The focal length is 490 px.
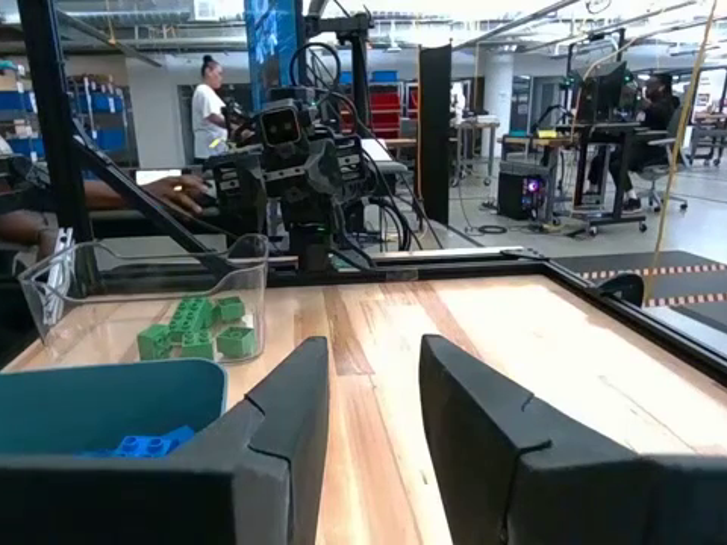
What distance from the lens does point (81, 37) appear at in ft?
13.516

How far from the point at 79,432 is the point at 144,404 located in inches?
2.04

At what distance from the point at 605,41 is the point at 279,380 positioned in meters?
5.992

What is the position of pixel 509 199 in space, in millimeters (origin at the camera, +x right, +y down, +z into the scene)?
(1565, -794, 5459)

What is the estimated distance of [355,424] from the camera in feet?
1.359

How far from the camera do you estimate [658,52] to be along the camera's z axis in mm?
5130

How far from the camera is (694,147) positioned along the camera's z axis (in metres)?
5.627

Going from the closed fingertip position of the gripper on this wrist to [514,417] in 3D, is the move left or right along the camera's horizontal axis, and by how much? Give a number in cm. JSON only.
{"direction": "right", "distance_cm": 2.0}

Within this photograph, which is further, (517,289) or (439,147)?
(439,147)

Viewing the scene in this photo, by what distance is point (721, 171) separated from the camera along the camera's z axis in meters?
5.646

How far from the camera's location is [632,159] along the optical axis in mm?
4943

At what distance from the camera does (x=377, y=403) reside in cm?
44.9

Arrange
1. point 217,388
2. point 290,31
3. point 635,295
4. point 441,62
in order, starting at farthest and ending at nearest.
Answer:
point 441,62, point 290,31, point 635,295, point 217,388

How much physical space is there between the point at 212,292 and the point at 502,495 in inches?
17.89

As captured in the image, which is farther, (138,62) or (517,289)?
(138,62)

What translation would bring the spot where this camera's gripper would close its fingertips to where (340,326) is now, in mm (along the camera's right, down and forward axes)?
(-32, 49, 507)

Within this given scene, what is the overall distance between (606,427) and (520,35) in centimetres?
555.0

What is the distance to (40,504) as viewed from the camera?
33 mm

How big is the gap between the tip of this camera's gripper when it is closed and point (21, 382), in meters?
0.344

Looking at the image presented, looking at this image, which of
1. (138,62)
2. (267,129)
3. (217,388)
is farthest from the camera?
(138,62)

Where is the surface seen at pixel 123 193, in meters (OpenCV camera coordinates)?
(-0.361, -0.120, 0.707)

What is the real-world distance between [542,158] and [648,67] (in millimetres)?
1353

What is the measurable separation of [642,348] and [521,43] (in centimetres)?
536.5

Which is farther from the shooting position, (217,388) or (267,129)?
(267,129)

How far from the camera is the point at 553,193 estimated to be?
205.29 inches

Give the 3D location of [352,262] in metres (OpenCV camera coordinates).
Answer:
(-0.020, -0.016, 0.790)

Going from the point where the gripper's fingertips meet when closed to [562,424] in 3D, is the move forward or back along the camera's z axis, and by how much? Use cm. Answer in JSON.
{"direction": "back", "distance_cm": 4.1}
